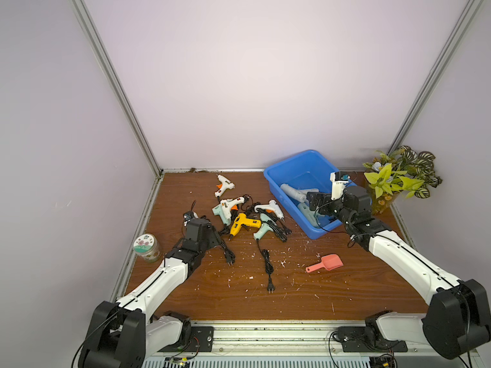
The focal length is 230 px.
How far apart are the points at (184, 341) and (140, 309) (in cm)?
30.7
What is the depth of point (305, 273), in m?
0.888
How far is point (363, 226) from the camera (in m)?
0.611
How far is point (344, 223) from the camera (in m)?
0.688
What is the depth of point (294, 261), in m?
0.924
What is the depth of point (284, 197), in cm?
97.2
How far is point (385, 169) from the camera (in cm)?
87.5
